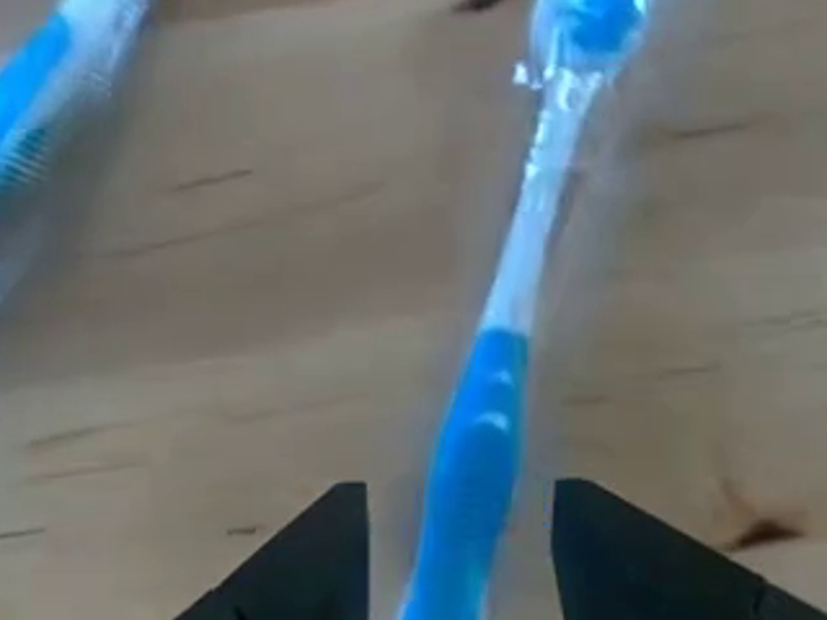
How far would the fingers have to move in a straight line to touch the wrapped blue-and-white toothbrush at pixel (x=507, y=344)? About 0.028 m straight-line.
